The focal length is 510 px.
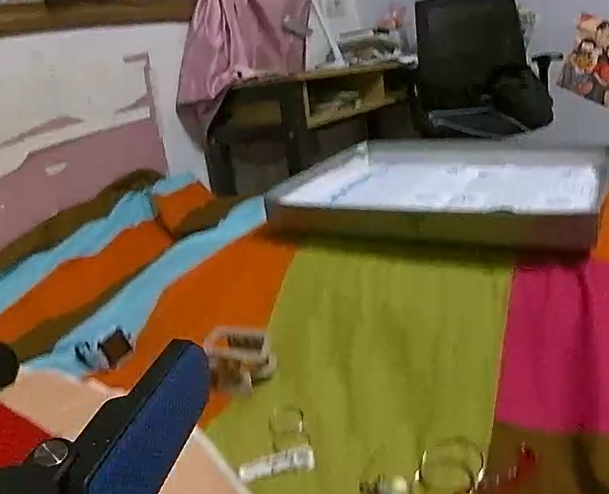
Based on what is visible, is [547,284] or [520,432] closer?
[520,432]

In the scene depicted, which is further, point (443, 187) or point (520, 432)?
point (443, 187)

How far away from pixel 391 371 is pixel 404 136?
84.96 inches

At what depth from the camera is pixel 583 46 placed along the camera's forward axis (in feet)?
6.008

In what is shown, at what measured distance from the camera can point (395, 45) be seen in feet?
6.590

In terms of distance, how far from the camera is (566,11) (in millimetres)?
1816

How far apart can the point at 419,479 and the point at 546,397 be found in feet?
0.356

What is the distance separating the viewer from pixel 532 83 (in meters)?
1.619

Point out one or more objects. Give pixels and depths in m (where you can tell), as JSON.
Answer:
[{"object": "bedspread", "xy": [564, 320], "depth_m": 0.353}, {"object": "dark clip", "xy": [107, 353], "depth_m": 0.519}, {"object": "tray", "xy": [440, 212], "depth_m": 0.431}, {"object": "small clear ring", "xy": [289, 425]}]

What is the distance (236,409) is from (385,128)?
222.5 cm

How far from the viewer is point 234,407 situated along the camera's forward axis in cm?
41.6

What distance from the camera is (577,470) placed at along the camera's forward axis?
26.7 cm

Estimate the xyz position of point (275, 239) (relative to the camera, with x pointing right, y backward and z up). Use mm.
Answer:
(-33, -562, 8)

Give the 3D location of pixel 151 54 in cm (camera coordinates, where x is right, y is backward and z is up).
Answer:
(-46.5, -135.8, 53.5)

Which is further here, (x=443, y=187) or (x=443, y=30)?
(x=443, y=30)

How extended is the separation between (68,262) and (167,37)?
775 millimetres

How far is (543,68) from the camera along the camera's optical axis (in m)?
1.726

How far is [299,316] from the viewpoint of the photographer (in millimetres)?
473
